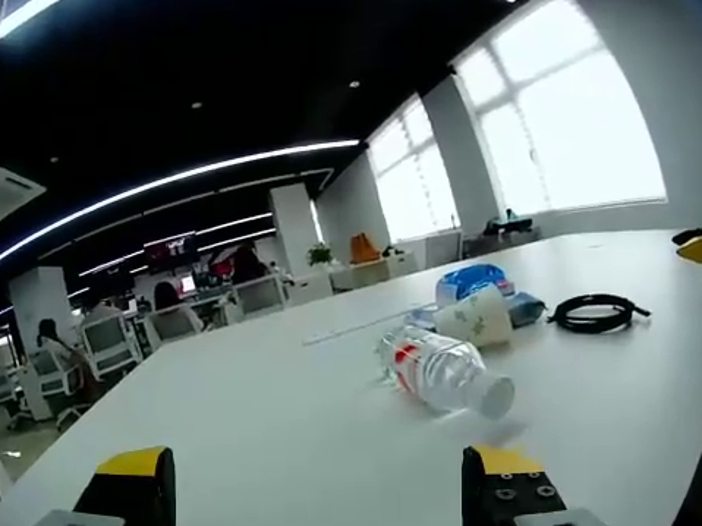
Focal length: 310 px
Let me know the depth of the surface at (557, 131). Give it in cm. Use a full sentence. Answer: The distance between the lens and the surface at (557, 131) is 203.9 centimeters.
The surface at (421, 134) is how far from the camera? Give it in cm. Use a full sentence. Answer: The camera is separated from the surface at (421, 134) by 377.5 centimeters.
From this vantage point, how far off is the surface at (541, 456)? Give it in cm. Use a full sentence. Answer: The range from the camera to the surface at (541, 456) is 15.0 centimeters.
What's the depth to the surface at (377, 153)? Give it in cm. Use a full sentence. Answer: In camera coordinates, the surface at (377, 153) has a depth of 490.3 centimeters.
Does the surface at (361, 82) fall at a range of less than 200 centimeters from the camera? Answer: No.
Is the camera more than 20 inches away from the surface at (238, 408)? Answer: No.
